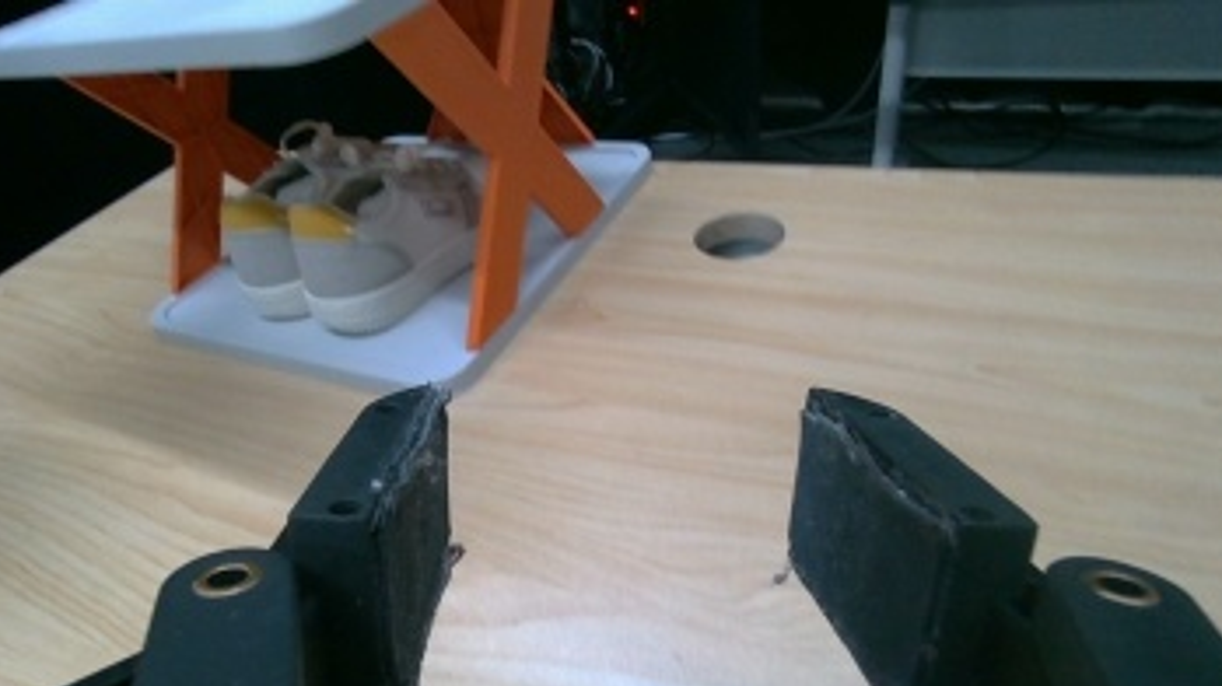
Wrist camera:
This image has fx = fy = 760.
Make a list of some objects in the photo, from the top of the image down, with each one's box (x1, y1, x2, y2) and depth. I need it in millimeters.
1. beige shoe: [221, 122, 392, 318], 425 mm
2. beige shoe: [287, 147, 480, 332], 387 mm

